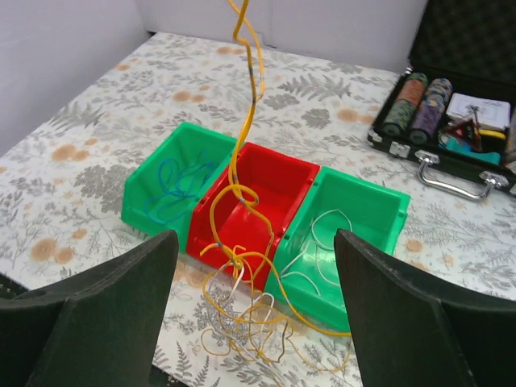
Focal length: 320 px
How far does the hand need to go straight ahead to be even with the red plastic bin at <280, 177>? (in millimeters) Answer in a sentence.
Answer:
Looking down the gripper's axis, the fingertips are behind the red plastic bin at <280, 177> by 246 mm.
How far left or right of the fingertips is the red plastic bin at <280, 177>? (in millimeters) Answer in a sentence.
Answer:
The side-to-side move that centers the gripper on the red plastic bin at <280, 177> is 33 mm to the right.
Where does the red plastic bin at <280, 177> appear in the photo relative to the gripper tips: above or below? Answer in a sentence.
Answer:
In the photo, the red plastic bin at <280, 177> is above the gripper tips.
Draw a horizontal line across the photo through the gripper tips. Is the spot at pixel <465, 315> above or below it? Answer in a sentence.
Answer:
The spot at pixel <465, 315> appears below the gripper tips in the photo.
